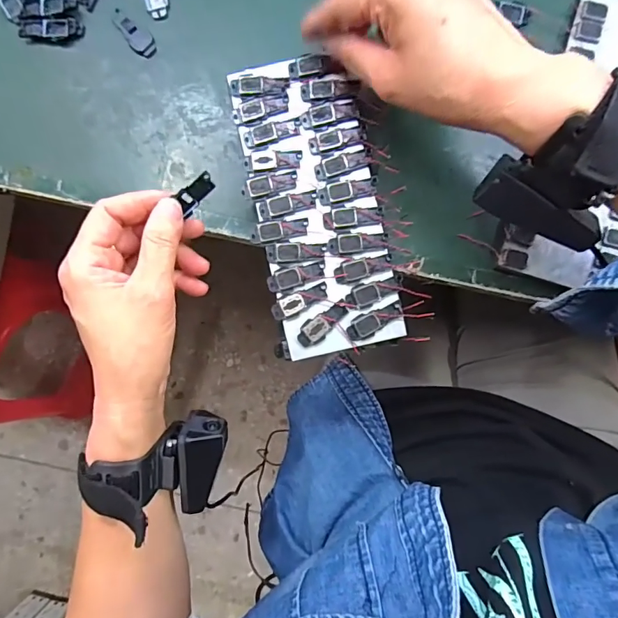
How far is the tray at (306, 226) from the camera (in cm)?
32.0
